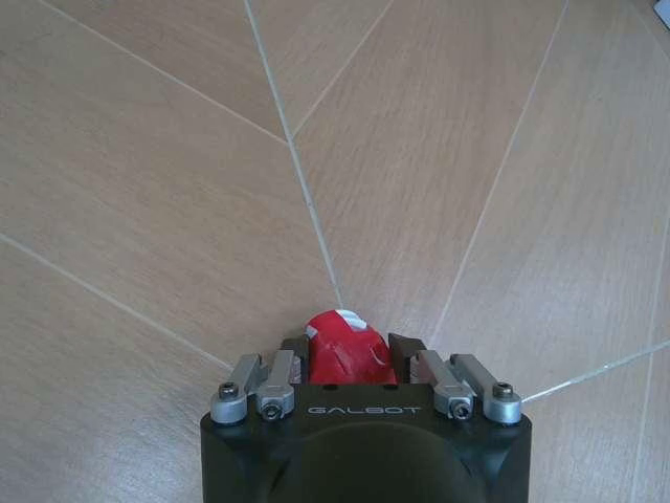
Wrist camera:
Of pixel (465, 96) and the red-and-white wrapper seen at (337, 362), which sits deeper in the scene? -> pixel (465, 96)
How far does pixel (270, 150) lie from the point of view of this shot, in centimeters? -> 27.2
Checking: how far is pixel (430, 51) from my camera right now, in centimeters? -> 33.8
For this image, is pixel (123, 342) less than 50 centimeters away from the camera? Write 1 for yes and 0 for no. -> 1
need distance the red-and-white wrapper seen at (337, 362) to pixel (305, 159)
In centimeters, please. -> 14.4
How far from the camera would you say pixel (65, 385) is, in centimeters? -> 20.2
